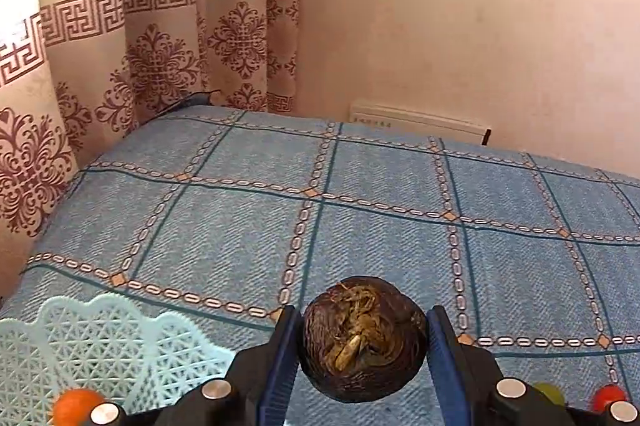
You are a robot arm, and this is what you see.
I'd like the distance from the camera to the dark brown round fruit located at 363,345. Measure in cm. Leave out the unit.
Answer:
9.8
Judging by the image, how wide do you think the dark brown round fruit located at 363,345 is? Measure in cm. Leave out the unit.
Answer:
3.8
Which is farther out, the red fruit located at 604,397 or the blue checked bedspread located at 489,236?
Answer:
blue checked bedspread
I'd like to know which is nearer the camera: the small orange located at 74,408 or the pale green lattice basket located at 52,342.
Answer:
small orange
